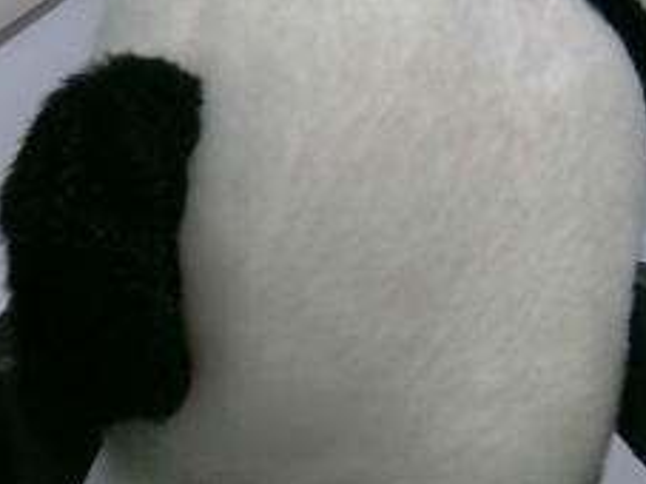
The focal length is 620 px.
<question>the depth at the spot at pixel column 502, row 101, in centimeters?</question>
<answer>7</answer>
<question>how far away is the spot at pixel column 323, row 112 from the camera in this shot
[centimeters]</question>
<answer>6</answer>
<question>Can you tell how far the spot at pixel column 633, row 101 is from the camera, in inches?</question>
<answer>3</answer>
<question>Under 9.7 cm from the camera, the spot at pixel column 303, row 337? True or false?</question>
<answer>true</answer>
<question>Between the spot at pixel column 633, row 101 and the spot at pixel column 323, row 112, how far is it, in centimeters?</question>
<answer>4</answer>
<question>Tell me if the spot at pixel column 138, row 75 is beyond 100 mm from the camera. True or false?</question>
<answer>false</answer>
